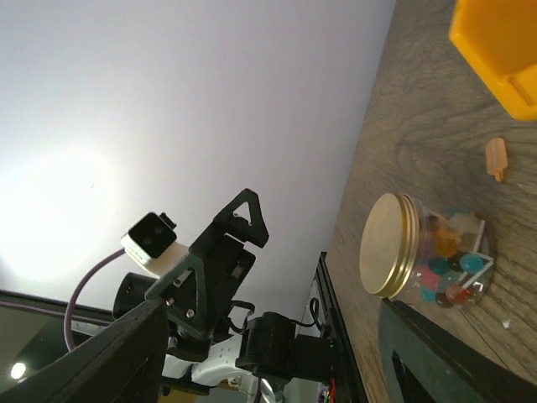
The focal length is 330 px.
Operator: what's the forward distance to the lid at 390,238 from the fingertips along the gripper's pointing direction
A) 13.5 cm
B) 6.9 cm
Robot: A)
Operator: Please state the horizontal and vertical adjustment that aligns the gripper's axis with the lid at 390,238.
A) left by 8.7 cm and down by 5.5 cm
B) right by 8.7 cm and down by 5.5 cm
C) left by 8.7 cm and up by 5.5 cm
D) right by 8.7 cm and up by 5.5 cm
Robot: B)
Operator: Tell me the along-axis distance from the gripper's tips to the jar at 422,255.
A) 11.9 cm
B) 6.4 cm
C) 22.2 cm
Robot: A)
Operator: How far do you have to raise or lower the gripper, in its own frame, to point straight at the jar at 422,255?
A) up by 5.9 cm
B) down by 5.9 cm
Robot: B)
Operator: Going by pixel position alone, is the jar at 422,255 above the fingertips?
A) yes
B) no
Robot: A)
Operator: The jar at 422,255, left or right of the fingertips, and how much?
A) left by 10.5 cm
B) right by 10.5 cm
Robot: B)
